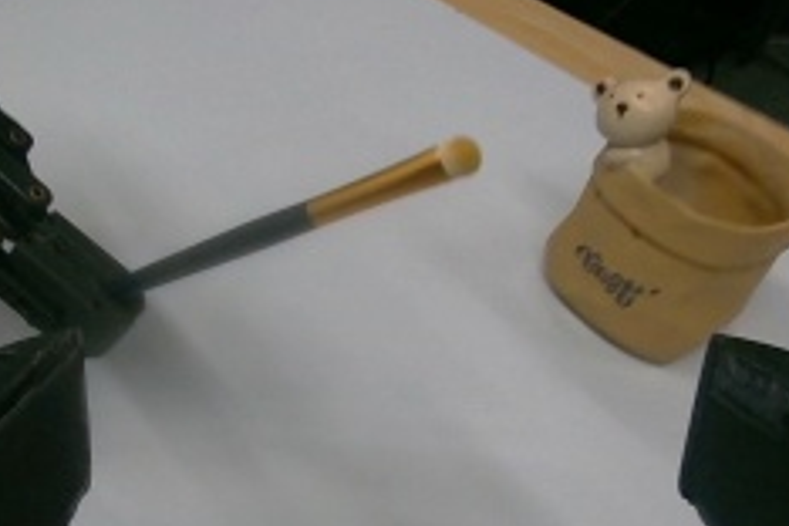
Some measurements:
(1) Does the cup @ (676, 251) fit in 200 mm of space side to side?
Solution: Yep.
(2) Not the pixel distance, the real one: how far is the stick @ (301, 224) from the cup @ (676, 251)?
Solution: They're about 160 mm apart.
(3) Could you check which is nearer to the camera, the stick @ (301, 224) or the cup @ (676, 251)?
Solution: The stick is closer.
